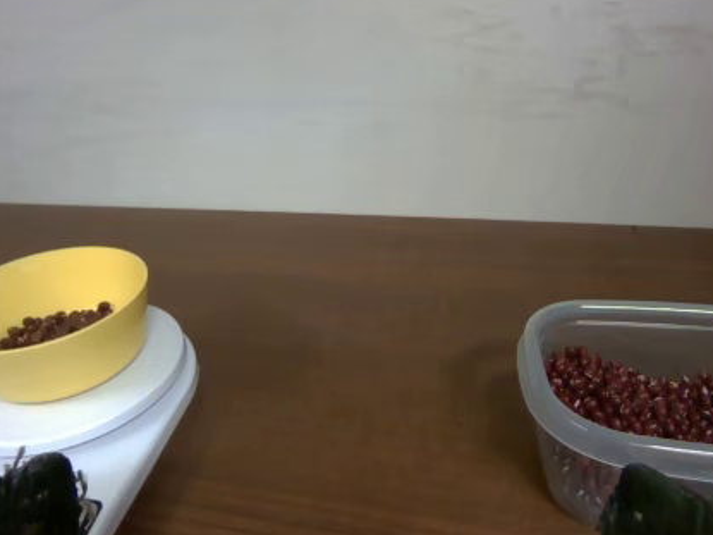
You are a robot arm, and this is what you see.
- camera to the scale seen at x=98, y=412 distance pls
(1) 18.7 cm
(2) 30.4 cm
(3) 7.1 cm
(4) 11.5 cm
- (2) 30.4 cm
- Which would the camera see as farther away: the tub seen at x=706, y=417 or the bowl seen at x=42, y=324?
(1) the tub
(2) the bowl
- (2) the bowl
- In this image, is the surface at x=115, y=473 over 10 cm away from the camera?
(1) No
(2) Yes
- (2) Yes
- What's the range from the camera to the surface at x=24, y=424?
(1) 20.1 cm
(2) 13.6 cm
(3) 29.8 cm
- (3) 29.8 cm
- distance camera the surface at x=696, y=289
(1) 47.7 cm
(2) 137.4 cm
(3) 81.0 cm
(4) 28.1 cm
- (1) 47.7 cm
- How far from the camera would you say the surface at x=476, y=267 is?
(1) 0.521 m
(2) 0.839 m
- (1) 0.521 m
